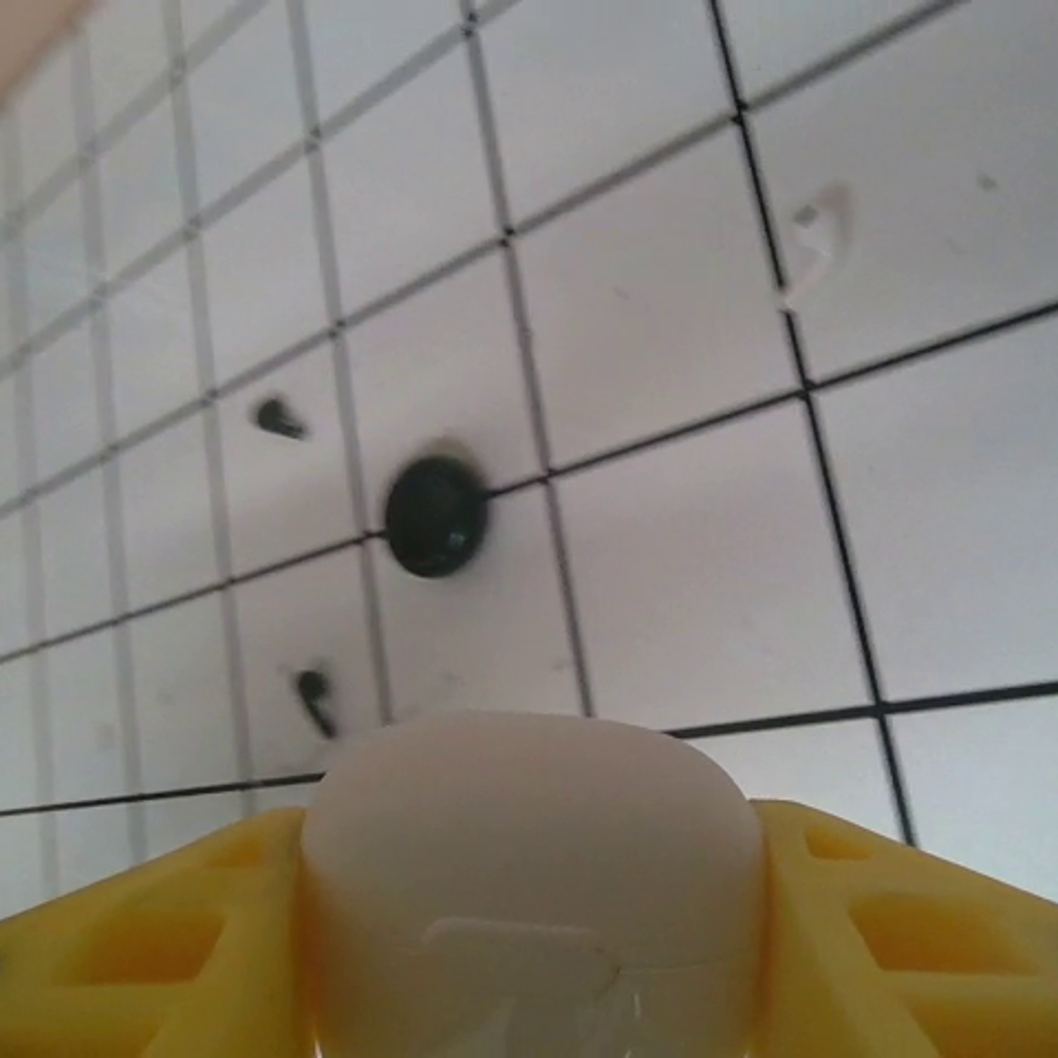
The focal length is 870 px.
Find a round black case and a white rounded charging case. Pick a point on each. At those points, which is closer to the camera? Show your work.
Round black case: at (437, 514), depth ≈ 33.7 cm
White rounded charging case: at (525, 871), depth ≈ 7.4 cm
Compare the depths: 7.4 < 33.7
Answer: white rounded charging case
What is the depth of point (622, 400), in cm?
31.3
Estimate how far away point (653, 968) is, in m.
0.071
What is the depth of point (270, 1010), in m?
0.058
